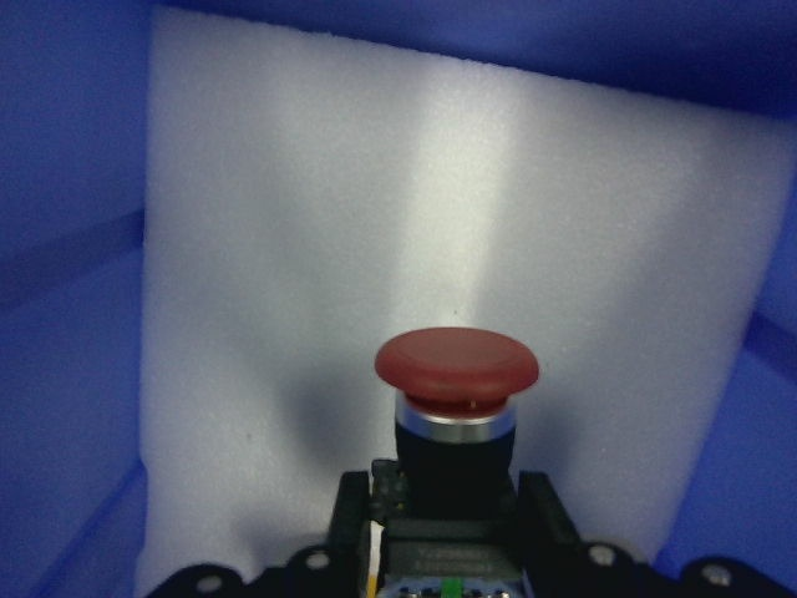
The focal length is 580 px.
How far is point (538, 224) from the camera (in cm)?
16.3
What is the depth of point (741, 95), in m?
0.145
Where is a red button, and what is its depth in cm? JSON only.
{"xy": [450, 370], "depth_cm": 13.9}
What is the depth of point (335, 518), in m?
0.133
